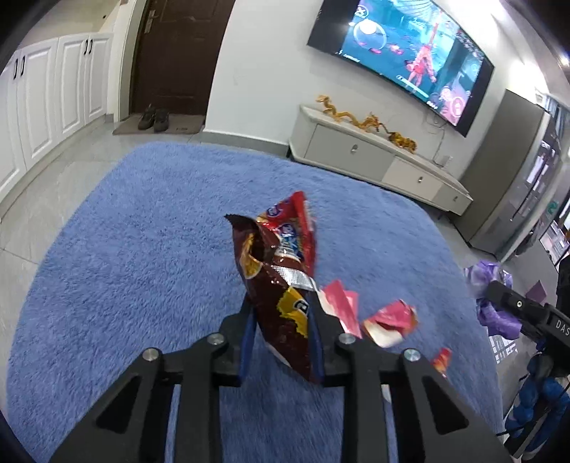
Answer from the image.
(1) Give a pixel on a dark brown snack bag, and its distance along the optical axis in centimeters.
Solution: (278, 285), 10.0 cm
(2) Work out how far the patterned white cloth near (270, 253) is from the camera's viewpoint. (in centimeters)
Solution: Not in the image
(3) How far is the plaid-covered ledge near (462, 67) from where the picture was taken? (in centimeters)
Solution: No plaid-covered ledge visible
